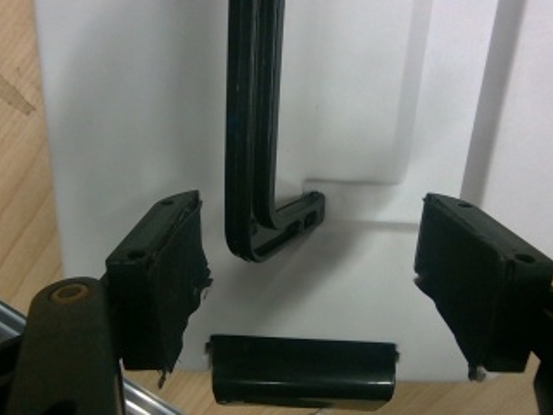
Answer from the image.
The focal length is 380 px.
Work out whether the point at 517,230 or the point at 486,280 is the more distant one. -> The point at 517,230.
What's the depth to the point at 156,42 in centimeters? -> Around 11.4 cm.
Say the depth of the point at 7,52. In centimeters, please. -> Around 13.8 cm.
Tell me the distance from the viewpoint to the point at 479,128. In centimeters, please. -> Around 12.3 cm.
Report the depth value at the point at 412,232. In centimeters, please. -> Around 13.3 cm.
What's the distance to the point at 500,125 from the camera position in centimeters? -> Around 12.0 cm.
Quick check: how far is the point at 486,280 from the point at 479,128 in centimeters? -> Around 6.9 cm.
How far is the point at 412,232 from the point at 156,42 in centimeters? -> Around 10.5 cm.
